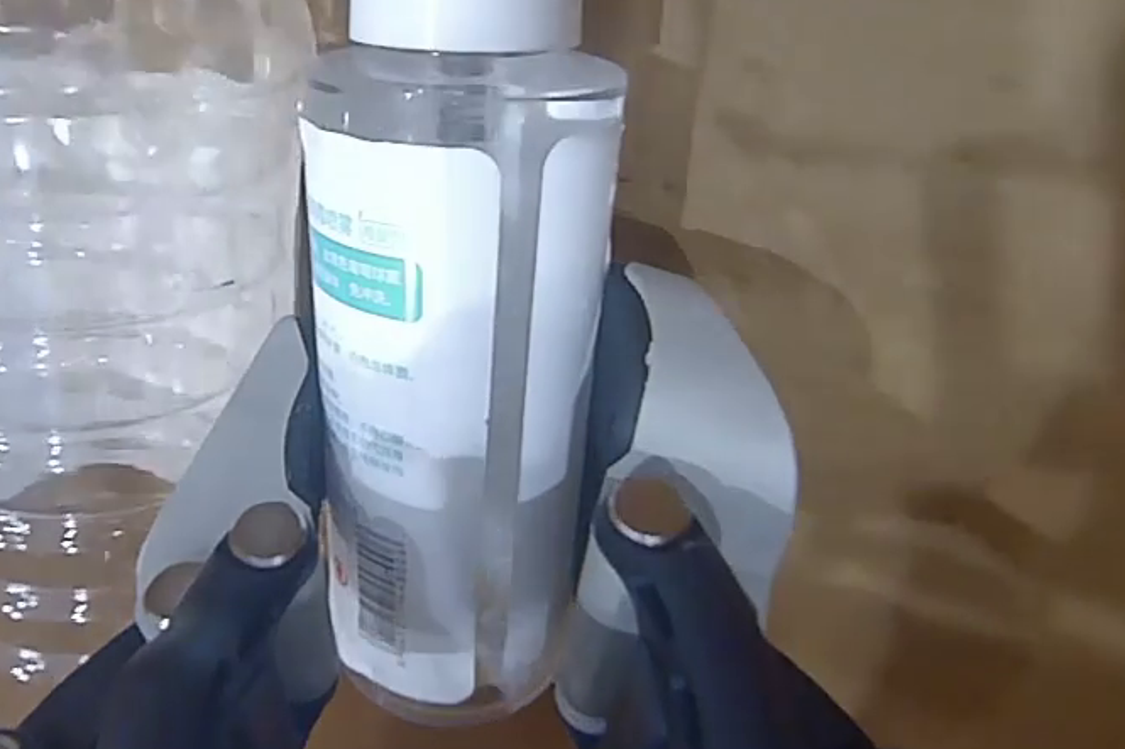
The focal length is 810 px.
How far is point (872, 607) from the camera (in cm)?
12.7
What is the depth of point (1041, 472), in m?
0.108
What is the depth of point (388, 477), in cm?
10.0
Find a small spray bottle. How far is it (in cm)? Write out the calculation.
Position in the image: (464, 129)
Edges: (303, 111), (617, 144)
Span in pixels = √((617 - 303)² + (144 - 111)²) = 316 px
Physical span ≈ 3.5 cm
Depth = focal length × physical span / span in pixels = 810 × 3.5 / 316 = 9.0 cm
